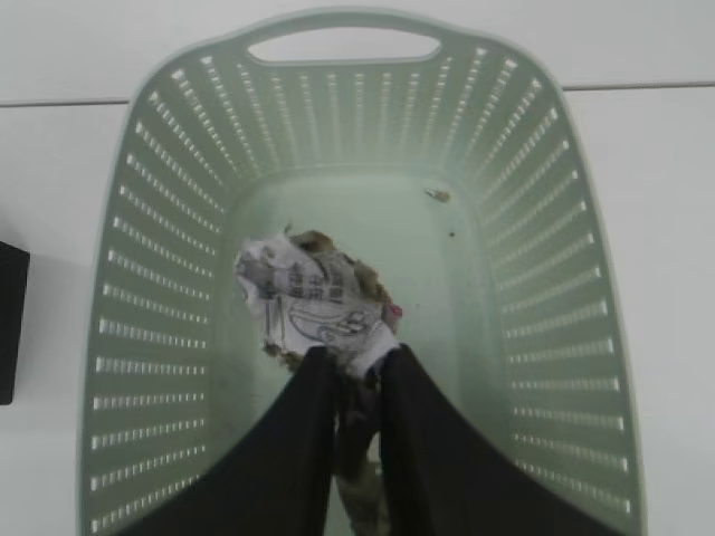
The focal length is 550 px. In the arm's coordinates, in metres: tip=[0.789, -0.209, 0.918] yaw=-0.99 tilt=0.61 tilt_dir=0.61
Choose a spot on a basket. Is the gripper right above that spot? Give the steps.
Basket: pixel (244, 145)
Where the gripper would land: (354, 362)
Offset right in the picture ≈ -0.048 m
Offset up in the picture ≈ 0.091 m
Picture right, in the arm's axes = (cos(yaw), sin(yaw)) = (cos(-0.99), sin(-0.99)) = (0.549, -0.836)
Picture up, in the arm's axes = (-sin(yaw), cos(yaw)) = (0.836, 0.549)
Move = offset right × picture right + offset up × picture up = -0.048 × (0.549, -0.836) + 0.091 × (0.836, 0.549) = (0.050, 0.090) m
Target = tip + move = (0.789, -0.209) + (0.050, 0.090) = (0.839, -0.119) m
Distance to move = √(0.050² + 0.090²) = 0.103 m
Lined up (within 0.02 m)? 0.103 ≥ 0.02, so no
